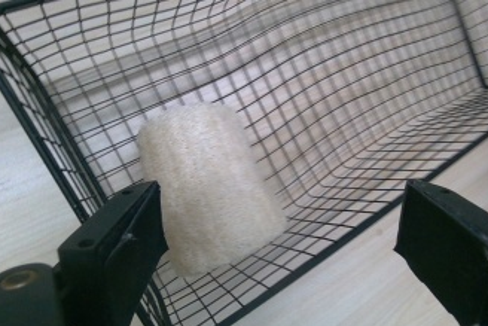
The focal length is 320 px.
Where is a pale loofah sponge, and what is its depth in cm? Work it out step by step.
Location: (222, 212)
Opposite edges: (178, 107), (235, 259)
Size in pixels = sqrt((235 - 178)^2 + (259 - 107)^2) = 162 px
Real size ≈ 7.5 cm
Depth = focal length * real size / size in pixels = 320 * 7.5 / 162 = 14.8 cm
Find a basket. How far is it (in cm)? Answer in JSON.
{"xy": [369, 85], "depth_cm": 26.6}
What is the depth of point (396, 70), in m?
0.28
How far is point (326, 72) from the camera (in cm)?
25.1
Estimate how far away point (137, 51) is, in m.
0.20
